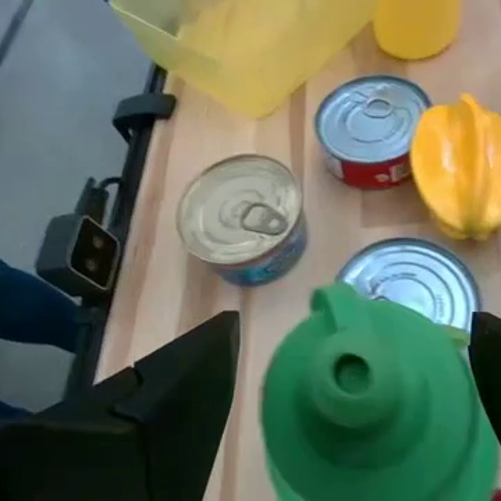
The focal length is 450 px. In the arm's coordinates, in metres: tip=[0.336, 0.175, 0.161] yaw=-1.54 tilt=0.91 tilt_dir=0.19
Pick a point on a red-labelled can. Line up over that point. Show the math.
Red-labelled can: at (369, 113)
Spot straight below the gripper: (354, 329)
Offset right in the picture ≈ 0.004 m
Offset up in the picture ≈ 0.221 m
Picture right, in the arm's axes = (cos(yaw), sin(yaw)) = (cos(-1.54), sin(-1.54)) = (0.031, -1.000)
Picture up, in the arm's axes = (-sin(yaw), cos(yaw)) = (1.000, 0.031)
Move = offset right * picture right + offset up * picture up = 0.004 * (0.031, -1.000) + 0.221 * (1.000, 0.031) = (0.221, 0.003) m
Target = tip + move = (0.336, 0.175) + (0.221, 0.003) = (0.557, 0.178) m
Length of the move = sqrt(0.221^2 + 0.003^2) = 0.221 m
Already lined up (within 0.02 m)? 0.221 >= 0.02, so no
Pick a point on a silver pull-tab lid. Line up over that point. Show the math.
Silver pull-tab lid: at (263, 221)
Spot straight below the gripper: (354, 329)
Offset right in the picture ≈ -0.070 m
Offset up in the picture ≈ 0.127 m
Picture right, in the arm's axes = (cos(yaw), sin(yaw)) = (cos(-1.54), sin(-1.54)) = (0.031, -1.000)
Picture up, in the arm's axes = (-sin(yaw), cos(yaw)) = (1.000, 0.031)
Move = offset right * picture right + offset up * picture up = -0.070 * (0.031, -1.000) + 0.127 * (1.000, 0.031) = (0.125, 0.074) m
Target = tip + move = (0.336, 0.175) + (0.125, 0.074) = (0.461, 0.249) m
Length of the move = sqrt(0.125^2 + 0.074^2) = 0.145 m
Already lined up (within 0.02 m)? 0.145 >= 0.02, so no
